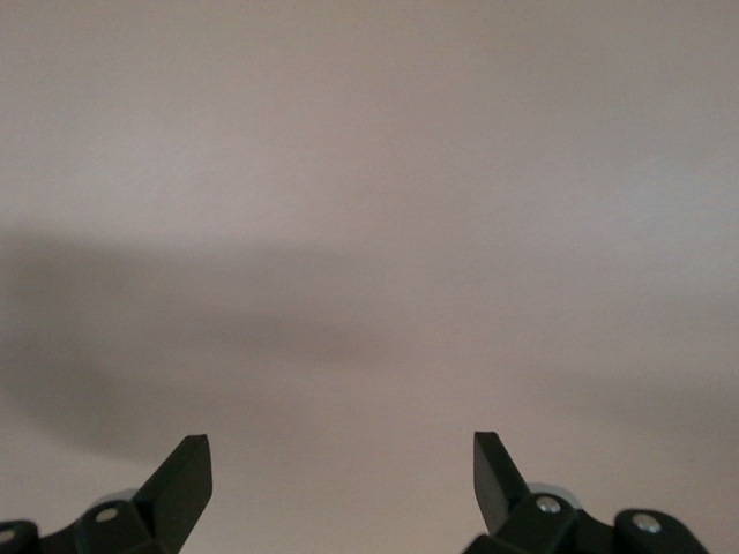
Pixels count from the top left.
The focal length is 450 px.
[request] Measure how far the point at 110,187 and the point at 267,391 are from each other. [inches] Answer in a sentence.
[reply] A straight line from the point at 110,187 to the point at 267,391 would be 10.3 in long.
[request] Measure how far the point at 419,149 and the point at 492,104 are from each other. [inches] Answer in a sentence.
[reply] A straight line from the point at 419,149 to the point at 492,104 would be 2.9 in long.
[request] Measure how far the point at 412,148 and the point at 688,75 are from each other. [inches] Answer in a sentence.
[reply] A straight line from the point at 412,148 to the point at 688,75 would be 9.1 in long.
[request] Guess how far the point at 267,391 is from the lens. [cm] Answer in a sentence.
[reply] The z-distance from the camera to the point at 267,391 is 44.8 cm.
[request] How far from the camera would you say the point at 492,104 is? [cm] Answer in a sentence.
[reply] The point at 492,104 is at a depth of 38.6 cm.
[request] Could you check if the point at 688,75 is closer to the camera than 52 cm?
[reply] Yes
